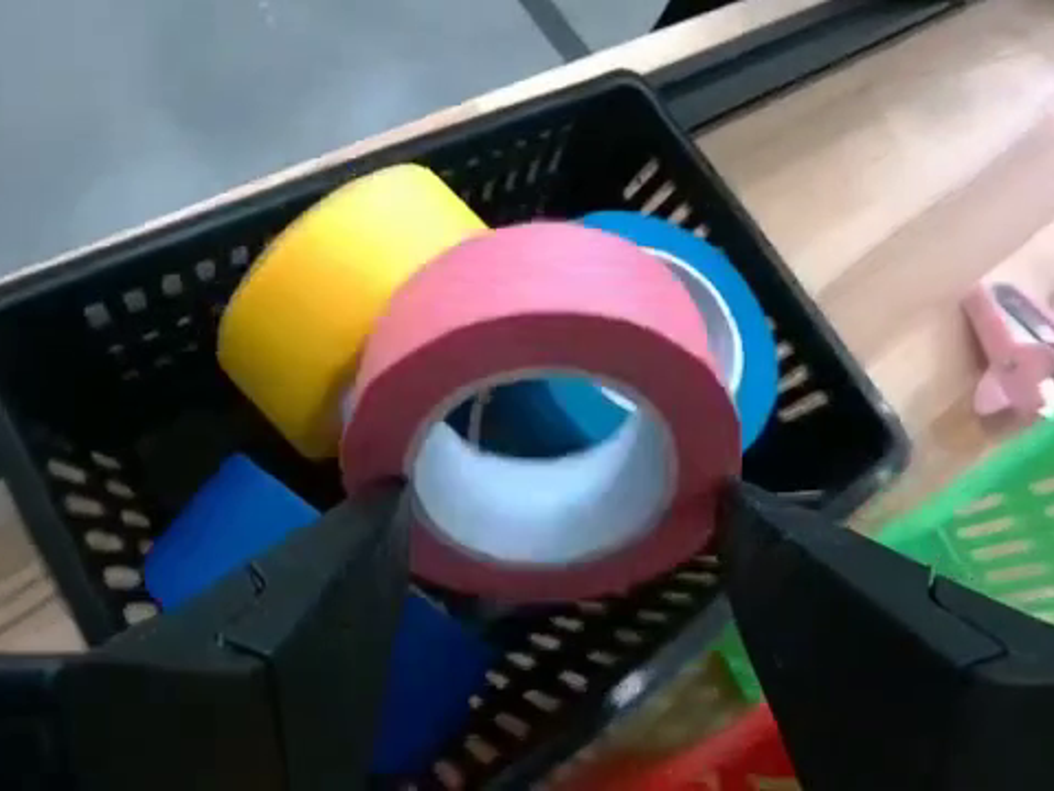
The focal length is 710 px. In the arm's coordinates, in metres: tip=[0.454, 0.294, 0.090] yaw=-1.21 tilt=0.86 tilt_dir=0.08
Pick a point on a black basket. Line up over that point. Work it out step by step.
Black basket: pixel (82, 376)
Where the gripper would land: (543, 544)
Error right in the picture ≈ -0.083 m
Error up in the picture ≈ 0.032 m
Picture right, in the arm's axes = (cos(yaw), sin(yaw)) = (cos(-1.21), sin(-1.21)) = (0.353, -0.936)
Picture up, in the arm's axes = (-sin(yaw), cos(yaw)) = (0.936, 0.353)
Move = error right × picture right + error up × picture up = -0.083 × (0.353, -0.936) + 0.032 × (0.936, 0.353) = (0.001, 0.089) m
Target = tip + move = (0.454, 0.294) + (0.001, 0.089) = (0.455, 0.383) m
Distance to move = √(0.001² + 0.089²) = 0.089 m
Already lined up (within 0.02 m)? 0.089 ≥ 0.02, so no
